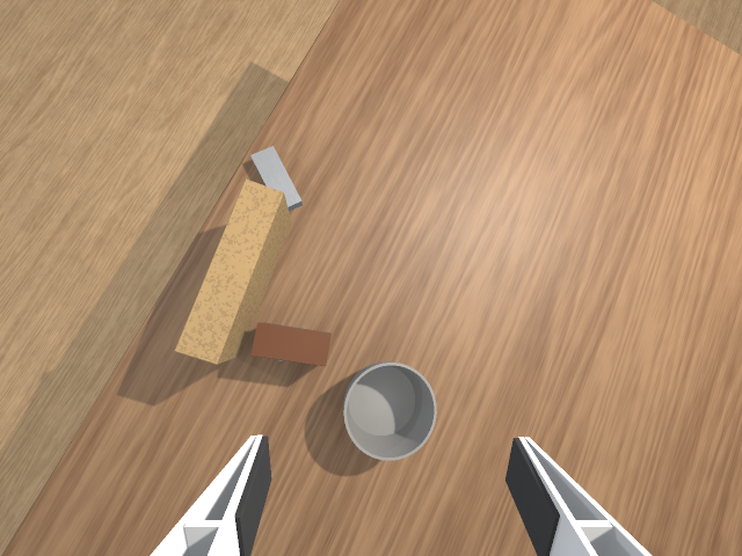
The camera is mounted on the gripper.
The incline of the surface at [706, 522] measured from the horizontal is 0°.
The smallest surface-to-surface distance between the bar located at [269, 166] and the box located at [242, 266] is 0.5 centimetres.
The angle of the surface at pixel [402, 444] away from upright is 5°.
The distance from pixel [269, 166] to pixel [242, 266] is 17.1 centimetres.
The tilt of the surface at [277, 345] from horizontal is 0°.
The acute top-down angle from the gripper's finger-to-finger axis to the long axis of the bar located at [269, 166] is 61°.
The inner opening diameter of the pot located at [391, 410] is 9.6 centimetres.
